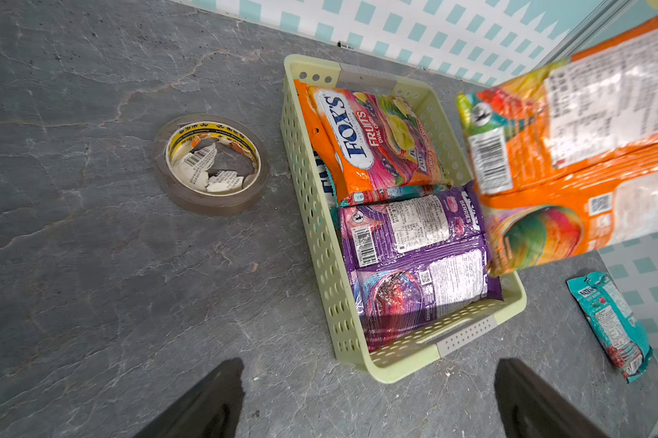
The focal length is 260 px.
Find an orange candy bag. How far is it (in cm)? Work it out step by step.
Position in the image: (597, 154)
Opposite edges: (588, 49), (642, 236)
Span in the image = sqrt((642 - 588)^2 + (236 - 49)^2) = 195 px
Physical span ≈ 11.2 cm
Distance = focal length * physical span / span in the image = 260 * 11.2 / 195 = 14.9 cm
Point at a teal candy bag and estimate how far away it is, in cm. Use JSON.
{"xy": [608, 320], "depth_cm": 46.2}
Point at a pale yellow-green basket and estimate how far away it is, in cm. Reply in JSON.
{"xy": [394, 372], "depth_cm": 18.9}
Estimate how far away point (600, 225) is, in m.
0.166
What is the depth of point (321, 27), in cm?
45.6
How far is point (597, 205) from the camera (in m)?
0.162
